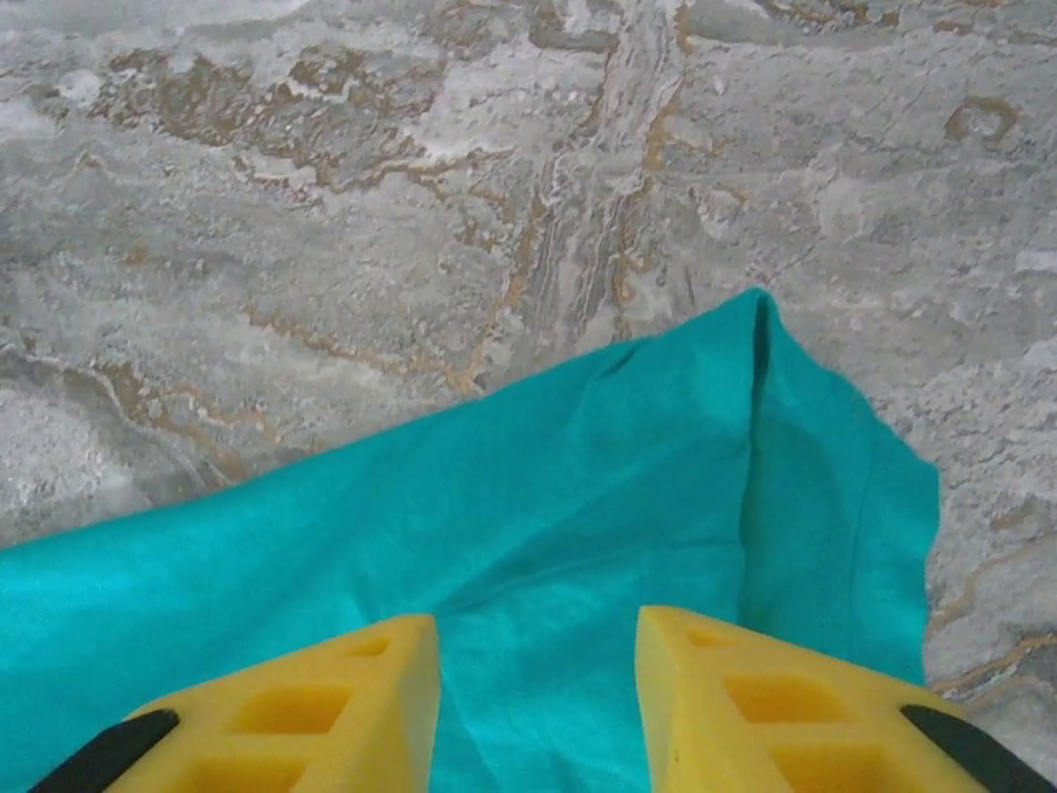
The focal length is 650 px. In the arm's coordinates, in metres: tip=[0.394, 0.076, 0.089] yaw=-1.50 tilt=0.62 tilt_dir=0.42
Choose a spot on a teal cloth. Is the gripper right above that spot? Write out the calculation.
Teal cloth: at (691, 466)
Spot straight below the gripper: (593, 585)
Offset right in the picture ≈ 0.023 m
Offset up in the picture ≈ 0.026 m
Picture right, in the arm's axes = (cos(yaw), sin(yaw)) = (cos(-1.50), sin(-1.50)) = (0.071, -0.997)
Picture up, in the arm's axes = (-sin(yaw), cos(yaw)) = (0.997, 0.071)
Move = offset right × picture right + offset up × picture up = 0.023 × (0.071, -0.997) + 0.026 × (0.997, 0.071) = (0.028, -0.021) m
New position = tip + move = (0.394, 0.076) + (0.028, -0.021) = (0.422, 0.055) m
Length of the move = √(0.028² + (-0.021)²) = 0.035 m
Lined up (within 0.02 m)? 0.035 ≥ 0.02, so no
